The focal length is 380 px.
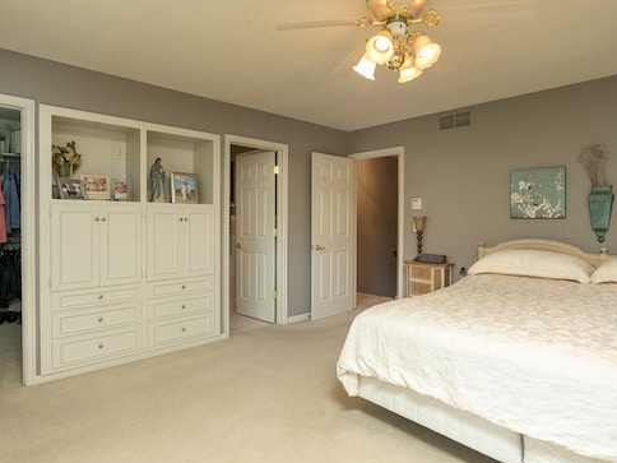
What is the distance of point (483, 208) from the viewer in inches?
163

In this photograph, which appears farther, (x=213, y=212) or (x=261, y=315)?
(x=261, y=315)

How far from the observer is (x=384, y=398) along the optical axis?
2229 mm

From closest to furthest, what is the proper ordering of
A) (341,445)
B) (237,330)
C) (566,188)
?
(341,445) → (566,188) → (237,330)

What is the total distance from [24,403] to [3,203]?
2674mm

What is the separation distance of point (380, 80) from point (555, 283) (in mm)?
2255

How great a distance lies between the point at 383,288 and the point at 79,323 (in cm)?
454

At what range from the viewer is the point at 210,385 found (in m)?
2.84

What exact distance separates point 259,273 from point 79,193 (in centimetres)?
222

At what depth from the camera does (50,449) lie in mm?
2014

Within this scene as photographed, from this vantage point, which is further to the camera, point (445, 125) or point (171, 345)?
point (445, 125)

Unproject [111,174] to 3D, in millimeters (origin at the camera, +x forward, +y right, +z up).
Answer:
(3638, -1868, 541)

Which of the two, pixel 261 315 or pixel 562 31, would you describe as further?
pixel 261 315

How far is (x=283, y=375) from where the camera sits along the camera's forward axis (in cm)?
304

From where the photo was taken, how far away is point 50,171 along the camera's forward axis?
294 cm

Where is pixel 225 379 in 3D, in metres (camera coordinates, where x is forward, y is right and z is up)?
(2.96, -0.65, -1.16)

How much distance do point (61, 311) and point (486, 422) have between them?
120 inches

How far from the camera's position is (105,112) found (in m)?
3.25

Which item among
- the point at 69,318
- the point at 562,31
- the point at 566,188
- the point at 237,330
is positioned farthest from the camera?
the point at 237,330

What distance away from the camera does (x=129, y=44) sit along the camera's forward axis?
2.73 metres

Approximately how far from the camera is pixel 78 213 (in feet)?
10.1

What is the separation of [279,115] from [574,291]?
3380 mm

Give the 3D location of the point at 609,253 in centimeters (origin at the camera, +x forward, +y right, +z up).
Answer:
(336, 262, -19)
